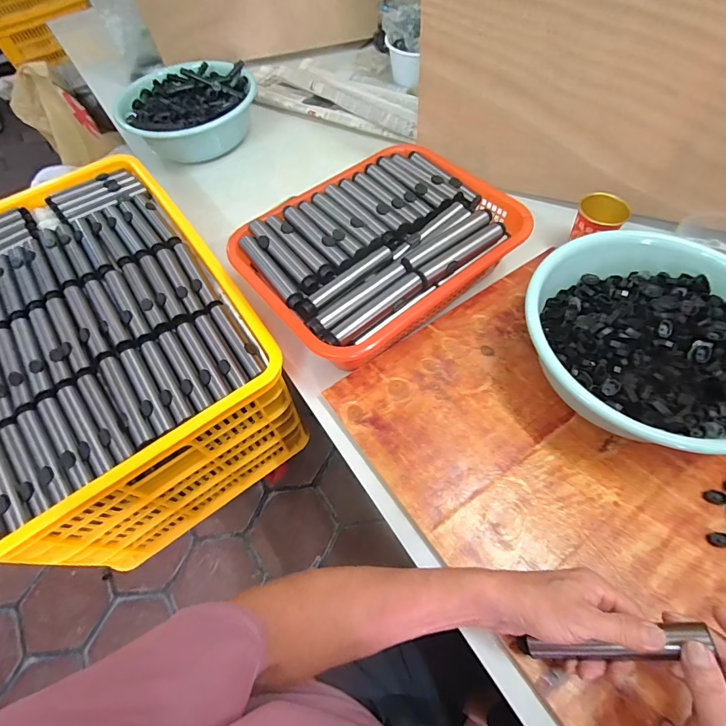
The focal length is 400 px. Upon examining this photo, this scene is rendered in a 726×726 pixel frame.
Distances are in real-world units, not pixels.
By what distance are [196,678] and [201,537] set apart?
0.919 m

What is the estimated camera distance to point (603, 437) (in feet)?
1.612

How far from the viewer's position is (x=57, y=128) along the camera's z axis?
146.1 cm

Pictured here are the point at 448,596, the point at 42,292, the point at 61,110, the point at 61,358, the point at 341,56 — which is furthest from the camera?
the point at 61,110

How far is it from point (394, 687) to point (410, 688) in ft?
0.090

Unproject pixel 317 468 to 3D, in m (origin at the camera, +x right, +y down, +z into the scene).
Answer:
(-0.132, 0.307, 1.166)

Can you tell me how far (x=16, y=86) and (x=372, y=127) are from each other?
1409 mm

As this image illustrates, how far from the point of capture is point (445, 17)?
588mm

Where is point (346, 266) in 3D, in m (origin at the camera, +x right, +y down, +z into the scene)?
(-0.022, -0.131, 0.547)

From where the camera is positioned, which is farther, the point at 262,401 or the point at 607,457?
the point at 262,401

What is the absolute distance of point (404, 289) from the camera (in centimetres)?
52.6

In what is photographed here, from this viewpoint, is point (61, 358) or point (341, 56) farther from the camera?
point (341, 56)

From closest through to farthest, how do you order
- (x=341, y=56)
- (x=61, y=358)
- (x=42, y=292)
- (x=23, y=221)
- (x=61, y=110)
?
1. (x=61, y=358)
2. (x=42, y=292)
3. (x=23, y=221)
4. (x=341, y=56)
5. (x=61, y=110)

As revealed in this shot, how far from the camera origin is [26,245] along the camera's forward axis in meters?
0.661

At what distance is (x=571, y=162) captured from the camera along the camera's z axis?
2.164ft

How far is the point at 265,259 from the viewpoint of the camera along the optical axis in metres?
0.562

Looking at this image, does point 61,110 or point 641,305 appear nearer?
point 641,305

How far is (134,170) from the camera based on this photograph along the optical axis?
2.463ft

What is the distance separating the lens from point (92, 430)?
50.1 cm

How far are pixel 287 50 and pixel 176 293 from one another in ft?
2.781

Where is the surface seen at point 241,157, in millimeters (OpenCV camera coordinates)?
(-274, -463, 906)

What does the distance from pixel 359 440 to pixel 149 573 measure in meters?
0.896

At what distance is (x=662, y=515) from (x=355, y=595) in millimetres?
352
